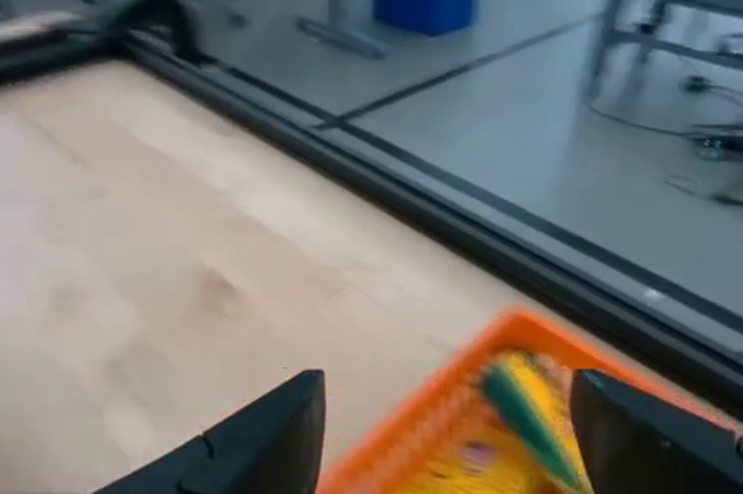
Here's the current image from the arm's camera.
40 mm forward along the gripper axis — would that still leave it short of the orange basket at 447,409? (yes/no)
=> Yes.
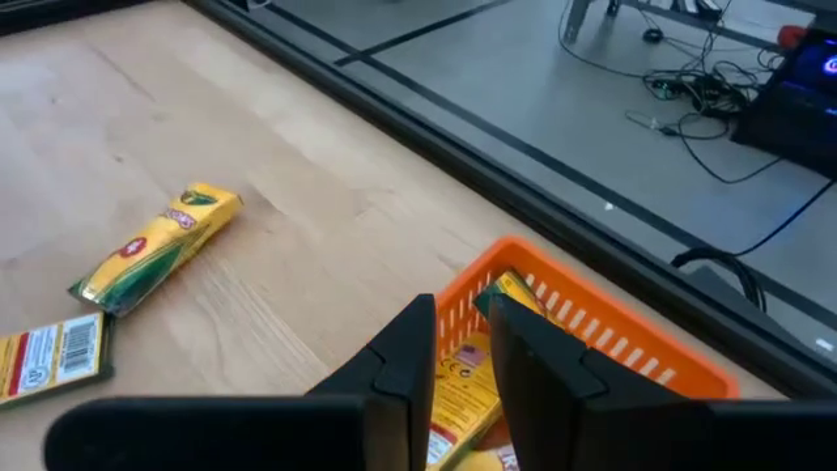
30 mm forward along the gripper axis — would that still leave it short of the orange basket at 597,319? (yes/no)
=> Yes.
